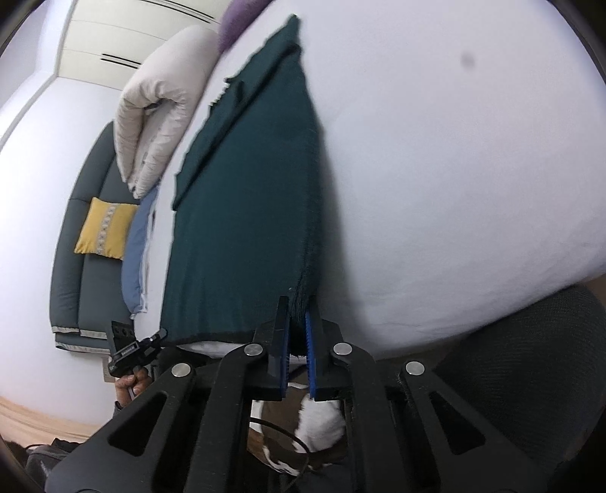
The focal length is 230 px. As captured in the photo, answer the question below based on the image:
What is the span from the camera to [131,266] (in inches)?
42.65

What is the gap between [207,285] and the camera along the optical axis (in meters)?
0.270

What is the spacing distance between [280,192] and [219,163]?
7.15 inches

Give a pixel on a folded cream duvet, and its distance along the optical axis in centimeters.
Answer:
[158, 110], 80.4 centimeters

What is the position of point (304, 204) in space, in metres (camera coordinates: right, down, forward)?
(0.006, -0.030, 0.167)

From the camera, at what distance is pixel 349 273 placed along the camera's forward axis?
0.138m

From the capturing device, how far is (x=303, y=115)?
0.654 feet

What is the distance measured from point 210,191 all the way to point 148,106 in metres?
0.922

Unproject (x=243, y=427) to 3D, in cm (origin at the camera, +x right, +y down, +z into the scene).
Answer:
(-1.3, 4.6, 4.5)

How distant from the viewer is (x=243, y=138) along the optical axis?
0.271m

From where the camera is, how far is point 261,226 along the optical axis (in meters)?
0.200

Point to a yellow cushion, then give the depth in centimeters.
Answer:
(103, 233), 120.3 centimeters

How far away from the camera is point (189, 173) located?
45.9cm

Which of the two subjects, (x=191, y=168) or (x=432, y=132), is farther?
(x=191, y=168)

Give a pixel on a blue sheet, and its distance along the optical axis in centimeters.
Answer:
[136, 243], 110.1 centimeters

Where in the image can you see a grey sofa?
(67, 267)

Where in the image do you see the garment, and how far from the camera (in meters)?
(249, 212), 0.219 meters

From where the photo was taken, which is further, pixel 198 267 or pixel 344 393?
pixel 198 267

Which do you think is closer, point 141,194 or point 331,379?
point 331,379

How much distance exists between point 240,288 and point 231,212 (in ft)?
0.296

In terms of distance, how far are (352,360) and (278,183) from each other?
0.523 feet

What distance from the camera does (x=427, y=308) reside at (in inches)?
3.93
